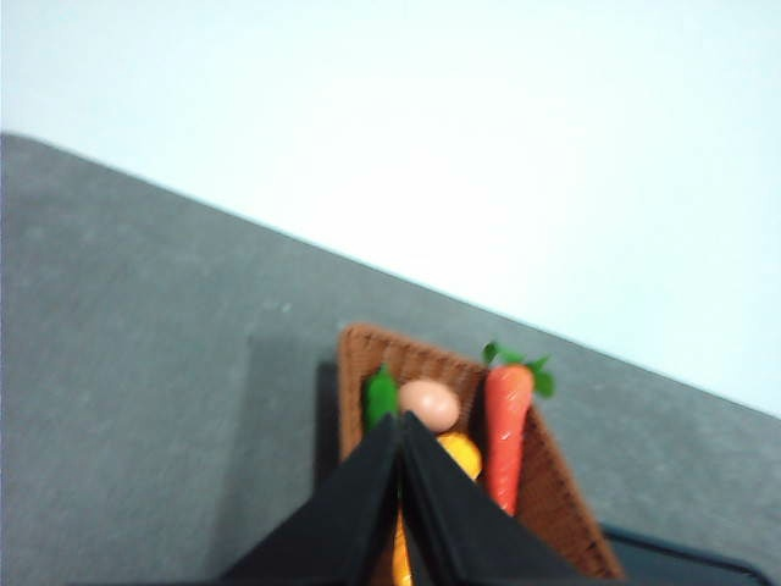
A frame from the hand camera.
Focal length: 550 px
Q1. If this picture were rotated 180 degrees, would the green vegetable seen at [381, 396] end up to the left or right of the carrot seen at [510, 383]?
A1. Right.

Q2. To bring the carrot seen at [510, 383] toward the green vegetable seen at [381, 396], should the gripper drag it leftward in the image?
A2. Yes.

